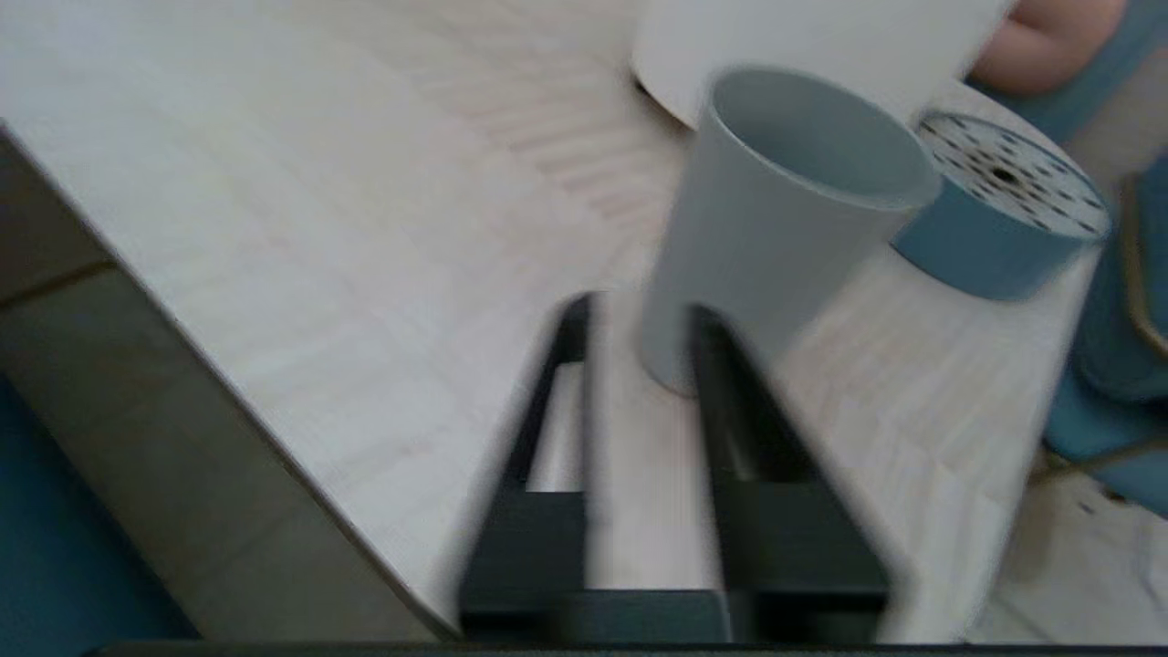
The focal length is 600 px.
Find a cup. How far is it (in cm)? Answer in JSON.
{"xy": [785, 234], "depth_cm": 18.5}
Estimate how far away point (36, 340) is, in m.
0.996
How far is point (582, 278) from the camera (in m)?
0.297
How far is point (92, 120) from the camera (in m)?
0.302
